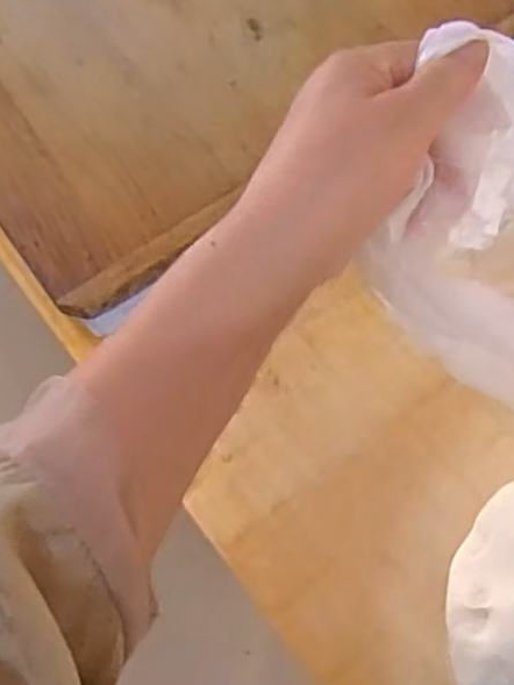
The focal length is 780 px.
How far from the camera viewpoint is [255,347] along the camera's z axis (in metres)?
0.310

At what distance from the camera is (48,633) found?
25.3 cm

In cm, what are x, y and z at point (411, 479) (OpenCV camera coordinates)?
(11.3, 10.2, 55.1)

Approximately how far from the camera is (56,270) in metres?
0.660

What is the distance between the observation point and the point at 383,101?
0.309m

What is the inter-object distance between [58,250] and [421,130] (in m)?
0.410

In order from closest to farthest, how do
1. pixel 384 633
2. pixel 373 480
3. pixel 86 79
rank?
pixel 384 633 < pixel 373 480 < pixel 86 79

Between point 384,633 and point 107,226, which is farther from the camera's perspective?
point 107,226

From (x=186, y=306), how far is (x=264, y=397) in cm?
31.1

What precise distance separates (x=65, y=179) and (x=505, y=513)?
1.473 ft

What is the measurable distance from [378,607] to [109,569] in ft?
0.946

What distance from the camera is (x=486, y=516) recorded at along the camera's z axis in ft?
1.586

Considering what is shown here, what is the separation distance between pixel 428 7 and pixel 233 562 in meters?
0.507

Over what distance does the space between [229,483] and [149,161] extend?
28.9 cm

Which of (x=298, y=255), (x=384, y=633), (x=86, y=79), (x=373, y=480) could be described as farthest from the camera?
(x=86, y=79)

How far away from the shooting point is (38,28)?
0.767 metres

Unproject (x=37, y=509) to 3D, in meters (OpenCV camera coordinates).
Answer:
(-0.075, 0.059, 0.265)

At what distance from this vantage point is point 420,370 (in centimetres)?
58.4

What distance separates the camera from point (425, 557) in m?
0.522

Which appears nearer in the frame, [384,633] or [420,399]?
[384,633]

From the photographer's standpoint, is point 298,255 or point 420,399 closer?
point 298,255

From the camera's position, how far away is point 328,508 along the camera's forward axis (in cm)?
55.2

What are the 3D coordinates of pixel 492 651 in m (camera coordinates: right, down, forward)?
(0.138, 0.181, 0.424)
